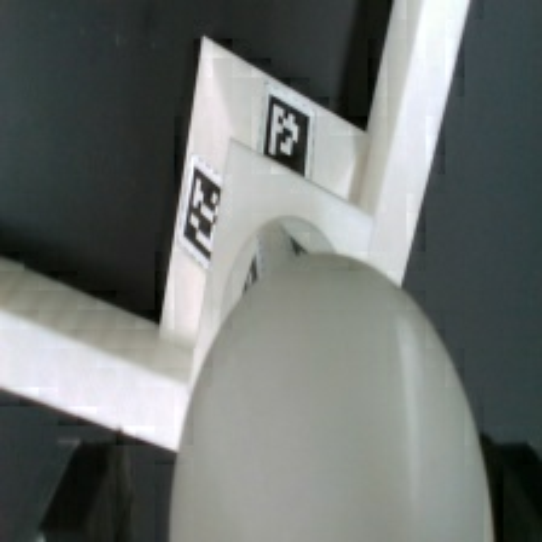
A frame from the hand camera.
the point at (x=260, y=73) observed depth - 17.6 centimeters
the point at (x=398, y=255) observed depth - 18.0 centimeters
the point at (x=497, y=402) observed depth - 24.3 centimeters
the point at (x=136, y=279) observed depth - 19.4 centimeters
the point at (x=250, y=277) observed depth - 11.2 centimeters
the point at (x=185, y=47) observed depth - 17.9 centimeters
